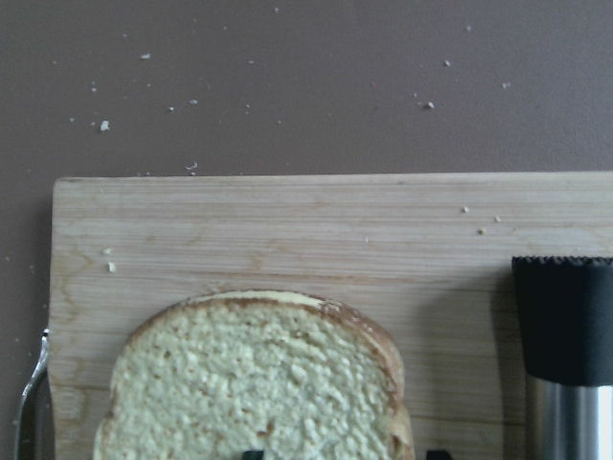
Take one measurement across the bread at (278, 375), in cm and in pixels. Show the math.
Physical size ≈ 10.2 cm
Opposite edges: (113, 375), (402, 375)
Size in the image = 402 − 113 = 289 px
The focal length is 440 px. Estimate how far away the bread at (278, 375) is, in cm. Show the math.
Depth = focal length × physical size / size in the image = 440 × 10.2 / 289 = 15.5 cm
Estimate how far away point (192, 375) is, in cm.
15.4
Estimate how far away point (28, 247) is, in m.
0.207
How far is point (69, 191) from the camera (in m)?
0.186
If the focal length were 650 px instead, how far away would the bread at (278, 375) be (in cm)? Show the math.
Depth = focal length × physical size / size in the image = 650 × 10.2 / 289 = 22.9 cm
